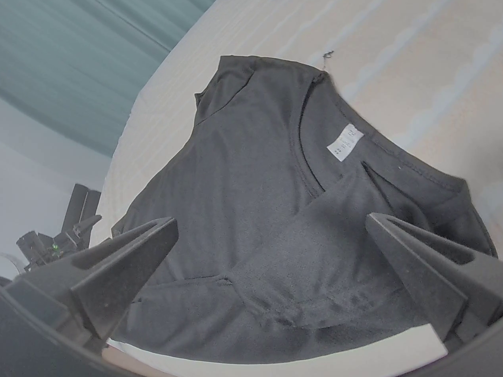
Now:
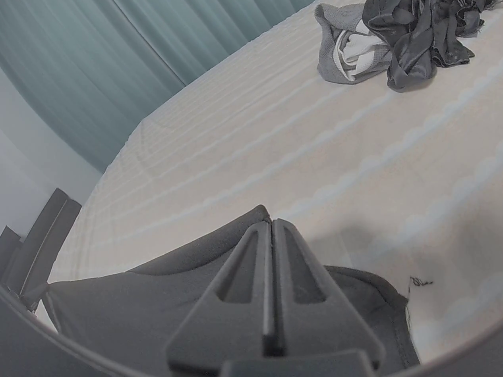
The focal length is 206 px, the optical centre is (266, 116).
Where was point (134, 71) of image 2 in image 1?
[121, 52]
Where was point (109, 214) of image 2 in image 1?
[134, 160]
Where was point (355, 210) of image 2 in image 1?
[297, 50]
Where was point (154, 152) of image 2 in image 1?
[159, 102]
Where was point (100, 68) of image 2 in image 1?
[89, 59]
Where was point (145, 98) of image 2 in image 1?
[137, 75]
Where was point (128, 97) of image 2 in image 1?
[121, 79]
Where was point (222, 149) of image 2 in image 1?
[213, 66]
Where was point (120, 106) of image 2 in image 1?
[115, 89]
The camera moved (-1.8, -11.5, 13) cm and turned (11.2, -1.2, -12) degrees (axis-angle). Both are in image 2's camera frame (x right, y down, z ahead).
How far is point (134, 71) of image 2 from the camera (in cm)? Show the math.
Match in image 1: (121, 52)
Lens distortion: too large to triangulate
Depth ≈ 146.3 cm
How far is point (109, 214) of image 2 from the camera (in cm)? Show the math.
Match in image 1: (134, 160)
Lens distortion: too large to triangulate
Depth ≈ 48.9 cm
